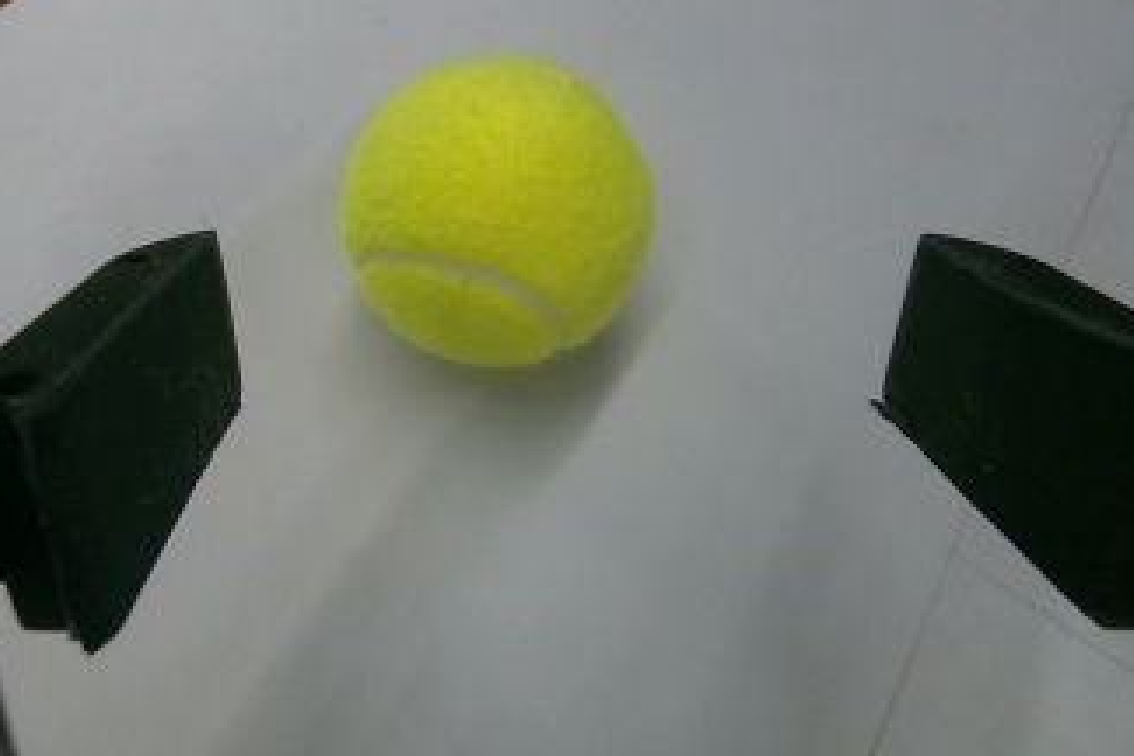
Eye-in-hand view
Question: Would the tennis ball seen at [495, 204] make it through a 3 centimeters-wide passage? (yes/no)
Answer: No.

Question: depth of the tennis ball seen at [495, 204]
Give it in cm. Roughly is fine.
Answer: Roughly 14 centimeters.

